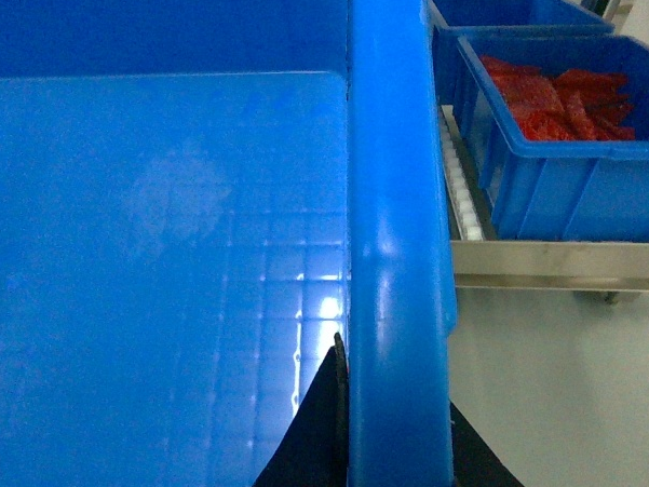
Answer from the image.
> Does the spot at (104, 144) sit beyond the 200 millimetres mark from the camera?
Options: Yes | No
Yes
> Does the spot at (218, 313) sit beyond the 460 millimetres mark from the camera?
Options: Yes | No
No
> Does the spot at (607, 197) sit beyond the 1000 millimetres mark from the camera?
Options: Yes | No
No
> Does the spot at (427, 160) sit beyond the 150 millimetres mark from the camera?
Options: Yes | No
No
